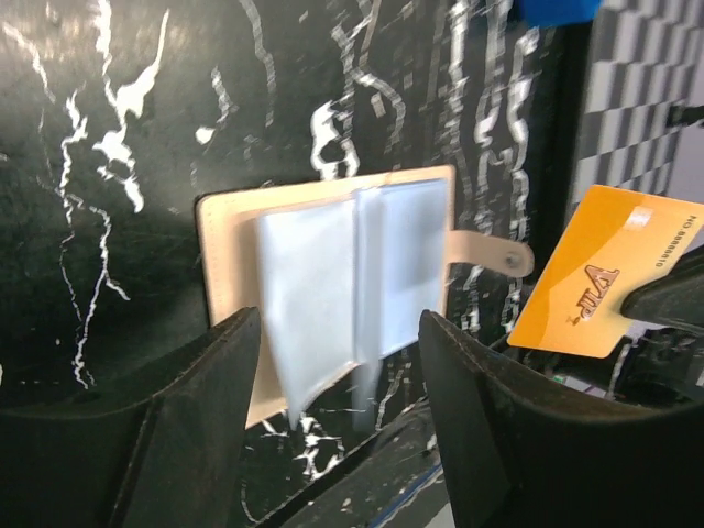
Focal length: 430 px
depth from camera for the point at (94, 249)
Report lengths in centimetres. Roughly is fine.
Approx. 14 centimetres.
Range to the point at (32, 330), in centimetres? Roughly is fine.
Approx. 13 centimetres.
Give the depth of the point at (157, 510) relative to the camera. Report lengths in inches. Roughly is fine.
Approx. 3 inches.
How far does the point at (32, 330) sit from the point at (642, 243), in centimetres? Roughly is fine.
Approx. 23 centimetres.
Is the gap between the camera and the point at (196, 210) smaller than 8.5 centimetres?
No.
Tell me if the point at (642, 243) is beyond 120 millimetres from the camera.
Yes.
